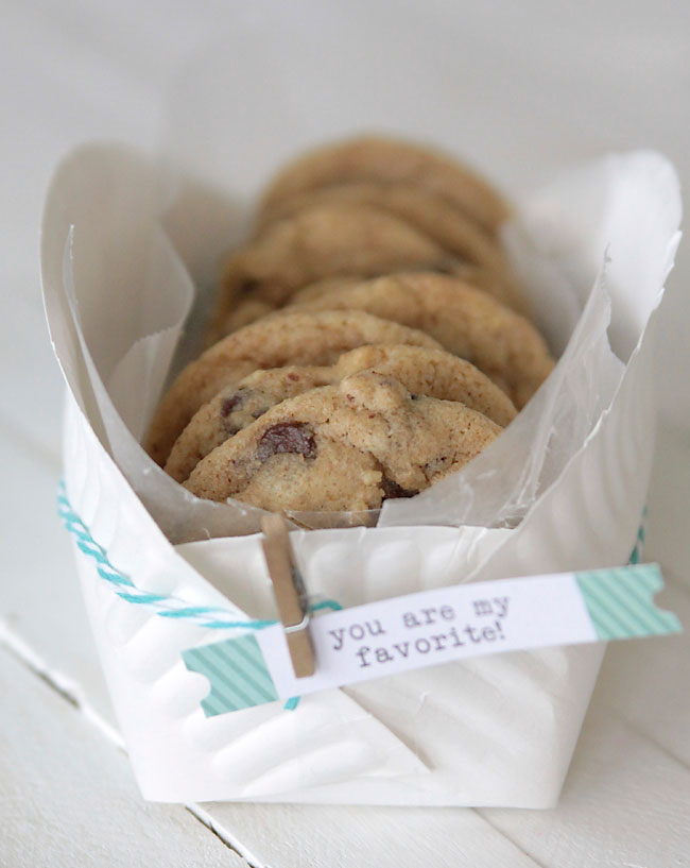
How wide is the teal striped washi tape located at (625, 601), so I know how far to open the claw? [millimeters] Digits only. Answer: 15
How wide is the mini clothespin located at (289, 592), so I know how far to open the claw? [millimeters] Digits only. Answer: 5
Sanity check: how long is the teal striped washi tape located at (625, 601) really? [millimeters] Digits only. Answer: 21
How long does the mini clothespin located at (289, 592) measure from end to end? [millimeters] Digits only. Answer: 31
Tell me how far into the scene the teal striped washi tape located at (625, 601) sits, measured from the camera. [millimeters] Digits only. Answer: 266
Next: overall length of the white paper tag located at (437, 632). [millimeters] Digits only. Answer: 89
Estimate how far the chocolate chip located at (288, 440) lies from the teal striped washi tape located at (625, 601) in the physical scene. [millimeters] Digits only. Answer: 79
